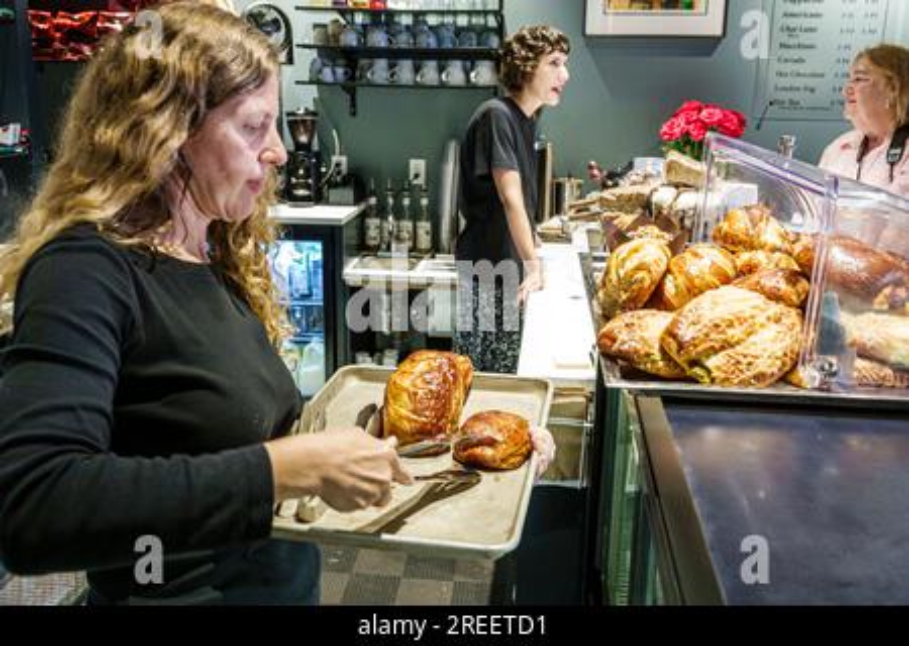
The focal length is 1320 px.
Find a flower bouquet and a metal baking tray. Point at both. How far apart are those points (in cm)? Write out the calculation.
Flower bouquet: at (699, 126), depth ≈ 394.5 cm
Metal baking tray: at (433, 513), depth ≈ 202.3 cm
Gap in the image plane ≈ 116.6 cm
Depth gap = 394.5 - 202.3 = 192.2 cm
Distance = √(gap in the image plane² + depth gap²) = √(116.6² + 192.2²) = 224.8 cm
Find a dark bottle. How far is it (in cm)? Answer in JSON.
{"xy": [372, 221], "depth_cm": 490.9}
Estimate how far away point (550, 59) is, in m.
4.000
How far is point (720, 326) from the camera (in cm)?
213.9
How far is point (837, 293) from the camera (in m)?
2.167
